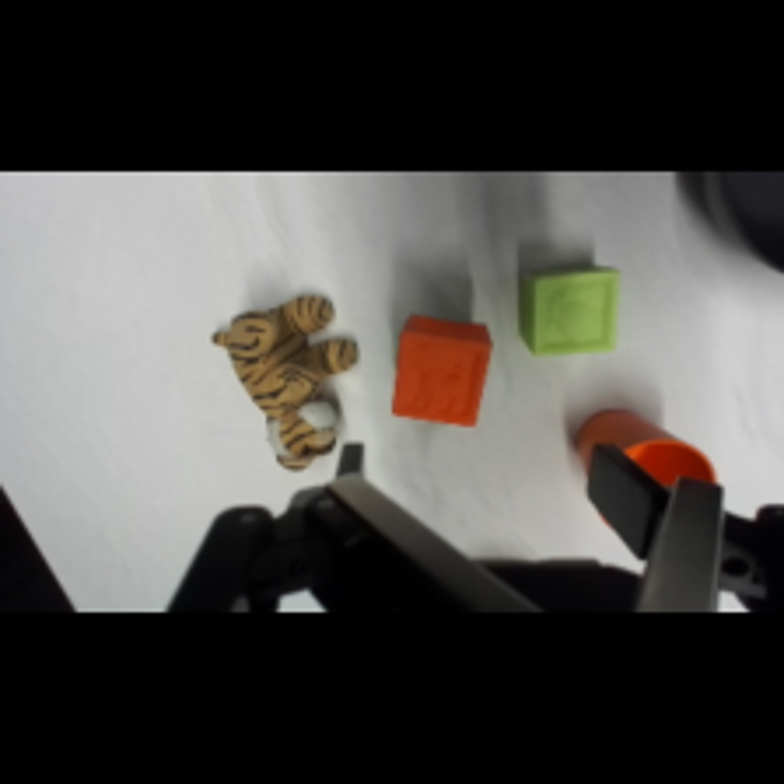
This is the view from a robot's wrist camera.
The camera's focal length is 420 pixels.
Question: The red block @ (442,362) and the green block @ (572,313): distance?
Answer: About 3.7 inches.

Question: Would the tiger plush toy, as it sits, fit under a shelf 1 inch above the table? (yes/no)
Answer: no

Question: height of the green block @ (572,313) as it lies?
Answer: It stands 1.9 inches high.

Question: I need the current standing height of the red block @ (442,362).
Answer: Its top is 2.4 inches up.

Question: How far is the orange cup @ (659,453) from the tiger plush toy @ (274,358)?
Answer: Just about 12.2 inches.

